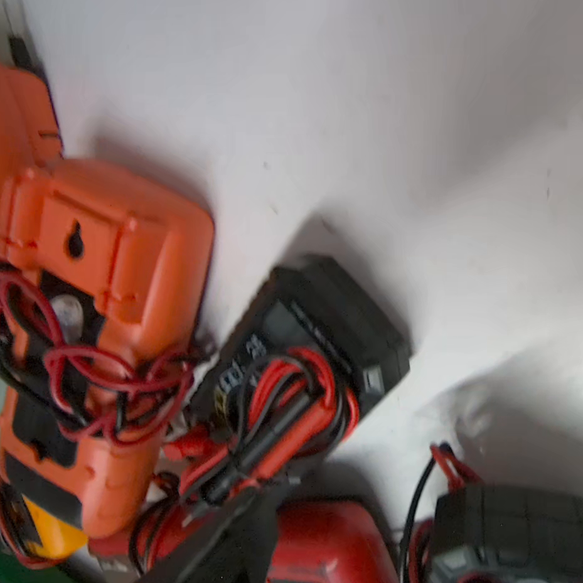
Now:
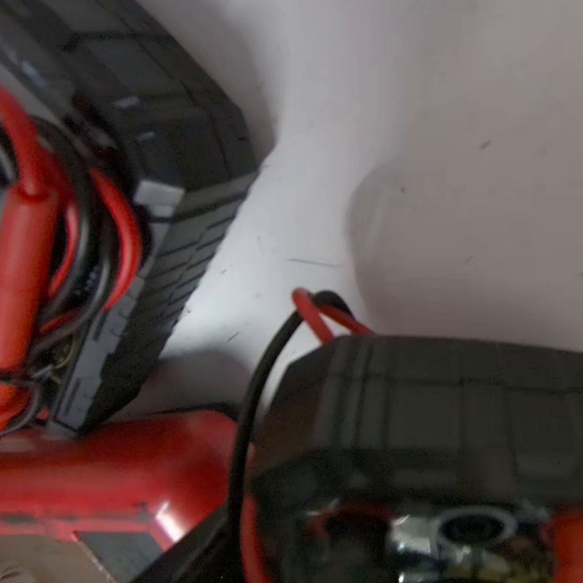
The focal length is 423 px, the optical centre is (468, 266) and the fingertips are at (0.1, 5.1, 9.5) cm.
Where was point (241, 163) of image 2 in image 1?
[404, 372]
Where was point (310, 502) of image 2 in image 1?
[452, 571]
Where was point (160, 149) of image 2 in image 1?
[375, 375]
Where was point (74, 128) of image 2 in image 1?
[337, 363]
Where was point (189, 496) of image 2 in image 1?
[349, 560]
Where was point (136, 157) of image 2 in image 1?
[365, 377]
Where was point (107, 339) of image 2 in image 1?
[315, 460]
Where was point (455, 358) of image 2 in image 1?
[523, 501]
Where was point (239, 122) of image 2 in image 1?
[406, 350]
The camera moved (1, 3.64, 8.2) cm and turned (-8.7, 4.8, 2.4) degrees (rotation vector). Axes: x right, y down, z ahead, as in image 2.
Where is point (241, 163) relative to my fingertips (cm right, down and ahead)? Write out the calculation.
In image 1: (404, 372)
Lens distortion: small, but non-square pixels can throw off triangulation
Depth by eye ≈ 9.4 cm
Right of the camera ≈ -5.1 cm
Down from the camera ≈ -2.1 cm
From the fingertips = (right, down, depth) − fingertips = (-5.1, -2.1, 9.4) − (0.1, 5.1, 9.5) = (-5.2, -7.2, -0.1) cm
Between the fingers? no
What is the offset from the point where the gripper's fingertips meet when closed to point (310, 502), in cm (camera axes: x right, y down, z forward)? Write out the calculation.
In image 1: (452, 571)
Lens distortion: small
With the camera's turn undone = (452, 571) rotated by (8.7, -4.8, -2.4) degrees = (430, 485)
Parallax in x = 430 − 310 = 120 px
Pixels from centre = 430 − 468 = -38 px
Depth = (focal length × move right − pixels from centre × move ahead) ÷ parallax = (423 × 1 − (-38) × 8.2) ÷ 120 = (423 − (-311.6)) ÷ 120 = 734.6 ÷ 120 = 6.1 cm
Right of the camera ≈ -2.3 cm
Down from the camera ≈ 3.2 cm
From the fingertips = (right, down, depth) − fingertips = (-2.3, 3.2, 6.1) − (0.1, 5.1, 9.5) = (-2.4, -1.9, -3.4) cm
Between the fingers? no
